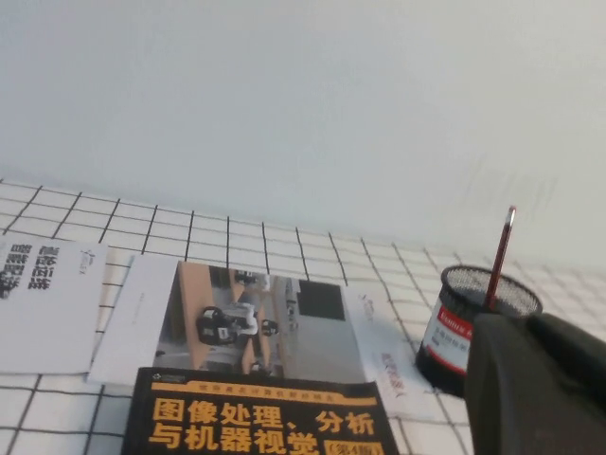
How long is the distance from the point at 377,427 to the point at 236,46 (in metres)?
0.45

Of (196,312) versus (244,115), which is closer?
(196,312)

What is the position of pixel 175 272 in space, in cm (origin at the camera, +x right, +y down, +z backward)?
(-12.9, 4.0, -61.1)

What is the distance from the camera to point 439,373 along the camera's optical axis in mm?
516

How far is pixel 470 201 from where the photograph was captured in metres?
0.79

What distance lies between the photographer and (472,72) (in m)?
0.70

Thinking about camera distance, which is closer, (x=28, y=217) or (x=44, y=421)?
(x=44, y=421)

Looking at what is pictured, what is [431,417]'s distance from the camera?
0.48 m

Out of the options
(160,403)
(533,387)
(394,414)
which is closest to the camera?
(533,387)

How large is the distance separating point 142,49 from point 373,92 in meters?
0.28

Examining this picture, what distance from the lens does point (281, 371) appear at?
49.9cm

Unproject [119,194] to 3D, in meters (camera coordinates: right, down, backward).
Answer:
(-0.228, -0.051, -0.741)

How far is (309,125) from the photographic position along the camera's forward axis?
716mm

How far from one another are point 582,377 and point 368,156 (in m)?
0.67

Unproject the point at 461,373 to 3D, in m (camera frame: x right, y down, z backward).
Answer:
(0.143, 0.121, -0.503)

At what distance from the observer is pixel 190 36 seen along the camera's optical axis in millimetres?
655

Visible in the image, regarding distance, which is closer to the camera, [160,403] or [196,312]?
[160,403]

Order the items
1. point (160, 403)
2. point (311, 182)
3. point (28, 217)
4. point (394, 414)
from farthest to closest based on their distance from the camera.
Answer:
point (311, 182), point (28, 217), point (394, 414), point (160, 403)

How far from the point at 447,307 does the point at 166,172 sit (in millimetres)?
402

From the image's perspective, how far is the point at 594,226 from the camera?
82.1cm

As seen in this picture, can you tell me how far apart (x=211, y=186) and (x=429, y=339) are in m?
0.36

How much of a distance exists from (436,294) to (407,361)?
0.535 feet

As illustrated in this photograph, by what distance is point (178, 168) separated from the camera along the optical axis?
0.73 meters
